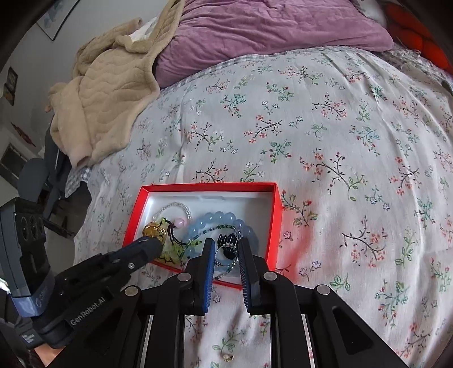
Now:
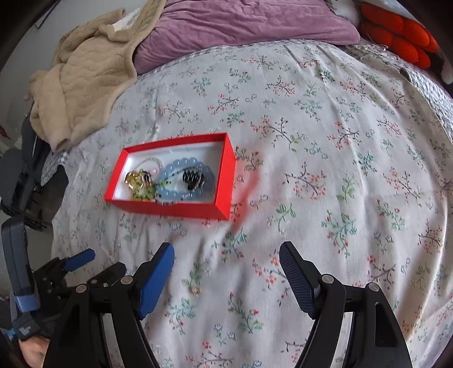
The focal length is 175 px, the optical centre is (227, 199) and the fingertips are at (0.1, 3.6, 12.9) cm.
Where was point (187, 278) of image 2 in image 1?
[218, 345]
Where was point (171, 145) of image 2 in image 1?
[201, 190]
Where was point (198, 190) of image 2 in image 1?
[237, 259]
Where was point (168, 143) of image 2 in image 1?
[197, 188]
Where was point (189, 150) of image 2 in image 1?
[224, 199]
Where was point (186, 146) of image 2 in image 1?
[220, 194]
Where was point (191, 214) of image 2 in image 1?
[226, 284]
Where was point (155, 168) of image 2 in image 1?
[182, 219]
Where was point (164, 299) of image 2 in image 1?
[192, 360]
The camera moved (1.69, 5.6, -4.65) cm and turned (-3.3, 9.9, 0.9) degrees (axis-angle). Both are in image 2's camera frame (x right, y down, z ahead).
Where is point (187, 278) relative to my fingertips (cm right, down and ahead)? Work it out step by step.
Match in image 1: (218, 345)
Lens distortion: too large to triangulate
Estimated depth ≈ 19.6 cm
Right of the camera ≈ -5.0 cm
Down from the camera ≈ 9.8 cm
Offset = (right, down, depth) - fingertips = (-5.0, 9.8, 19.6) - (0.1, 3.6, 12.9) = (-5.1, 6.2, 6.7) cm
Would the fingertips close on that exact spot? no
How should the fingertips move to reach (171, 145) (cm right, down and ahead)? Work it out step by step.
Match in image 1: (201, 190)
Lens distortion: too large to triangulate
Estimated depth ≈ 22.8 cm
Right of the camera ≈ -7.9 cm
Down from the camera ≈ -7.6 cm
Offset = (right, down, depth) - fingertips = (-7.9, -7.6, 22.8) - (0.1, 3.6, 12.9) = (-8.0, -11.2, 9.9) cm
Would the fingertips close on that exact spot? no
